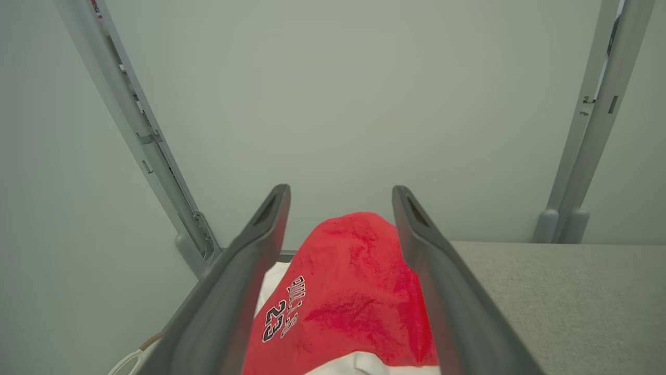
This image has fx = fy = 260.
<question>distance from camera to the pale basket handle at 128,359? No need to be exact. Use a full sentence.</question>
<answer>The depth at the pale basket handle at 128,359 is 50 cm.</answer>
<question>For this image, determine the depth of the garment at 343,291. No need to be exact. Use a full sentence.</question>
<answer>The camera's distance to the garment at 343,291 comes out to 23 cm.</answer>
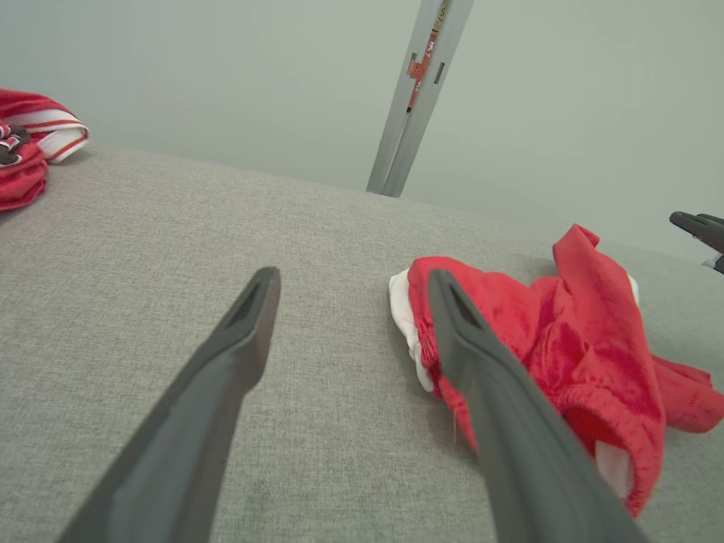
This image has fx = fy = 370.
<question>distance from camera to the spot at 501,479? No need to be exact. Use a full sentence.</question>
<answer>The depth at the spot at 501,479 is 6 cm.</answer>
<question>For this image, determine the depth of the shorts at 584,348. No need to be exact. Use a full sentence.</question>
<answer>The camera's distance to the shorts at 584,348 comes out to 22 cm.</answer>
